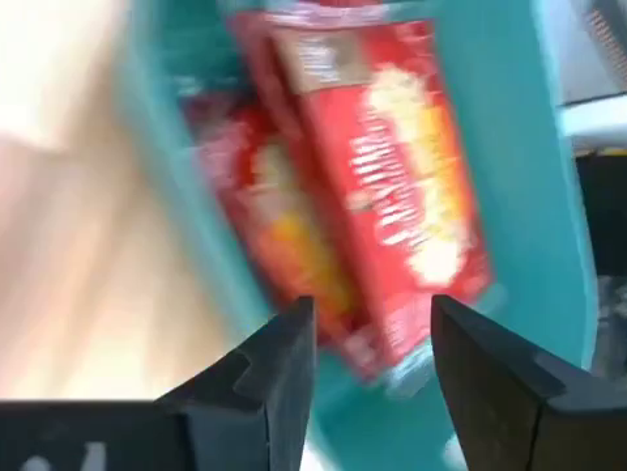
Looking at this photo, would you say the surface at (126, 185) is nearer to the camera than the surface at (611, 360)? Answer in JSON.
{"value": true}
I'm wondering how far the surface at (126, 185) is from the surface at (393, 123). Measure in centimeters. Answer in JSON.
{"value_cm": 12.9}
how far away is the surface at (393, 123) from the camera in this shot
Measure in centimeters. Answer in JSON.
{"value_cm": 20.1}
How much distance lies between the surface at (611, 360) and the surface at (16, 391), point to point? Measure in centimeters. Answer in JSON.
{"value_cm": 276.2}
Need depth of the surface at (473, 102) from the camera. Measure in centimeters. Answer in JSON.
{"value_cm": 22.4}
